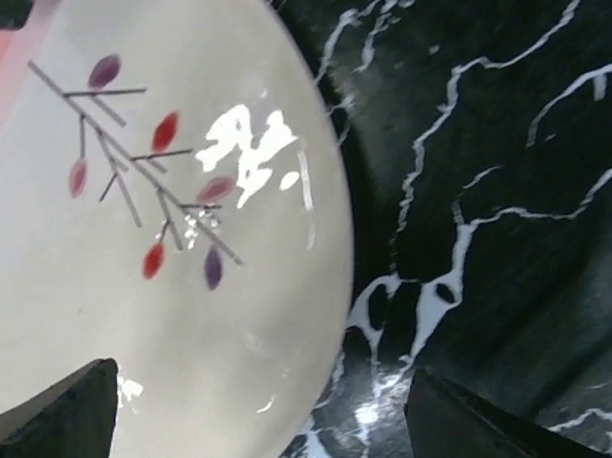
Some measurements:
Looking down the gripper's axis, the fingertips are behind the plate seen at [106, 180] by 7 cm.
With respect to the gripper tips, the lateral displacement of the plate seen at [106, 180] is 5 cm left.
